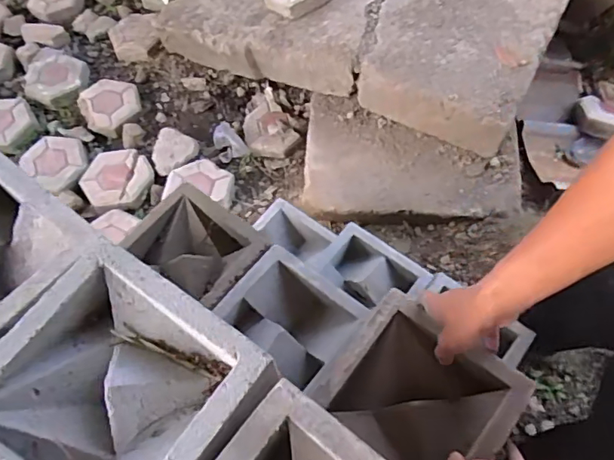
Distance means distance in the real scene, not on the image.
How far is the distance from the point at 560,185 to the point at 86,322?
1.337m

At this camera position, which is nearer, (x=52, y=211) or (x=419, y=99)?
(x=52, y=211)

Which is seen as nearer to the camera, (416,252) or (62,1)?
(416,252)

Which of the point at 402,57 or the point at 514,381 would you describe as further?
the point at 402,57

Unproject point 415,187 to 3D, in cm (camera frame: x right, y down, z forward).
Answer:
(29.4, -11.6, 139.5)

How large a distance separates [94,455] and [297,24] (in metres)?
1.344

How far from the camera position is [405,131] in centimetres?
148.1

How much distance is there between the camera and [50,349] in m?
0.459

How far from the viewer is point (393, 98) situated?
4.566 feet

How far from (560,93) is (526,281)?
4.657 ft

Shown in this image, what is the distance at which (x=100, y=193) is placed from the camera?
5.058 ft

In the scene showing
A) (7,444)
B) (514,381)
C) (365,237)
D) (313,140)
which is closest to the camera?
(7,444)

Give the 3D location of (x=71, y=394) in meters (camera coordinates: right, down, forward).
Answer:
(-0.207, 0.144, 0.450)

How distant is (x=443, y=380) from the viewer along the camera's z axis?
627 millimetres

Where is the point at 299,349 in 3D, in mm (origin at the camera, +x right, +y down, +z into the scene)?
(-11, 172, 737)

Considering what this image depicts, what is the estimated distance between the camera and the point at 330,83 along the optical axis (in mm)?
1532

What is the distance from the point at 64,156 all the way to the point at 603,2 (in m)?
1.700

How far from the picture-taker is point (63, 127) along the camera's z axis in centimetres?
166.7

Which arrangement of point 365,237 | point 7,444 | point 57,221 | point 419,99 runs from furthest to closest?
point 419,99 → point 365,237 → point 57,221 → point 7,444

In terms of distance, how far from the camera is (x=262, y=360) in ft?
1.382

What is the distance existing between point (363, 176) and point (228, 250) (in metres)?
0.684

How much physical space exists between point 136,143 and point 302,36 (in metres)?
0.614

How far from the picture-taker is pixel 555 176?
150.3 centimetres
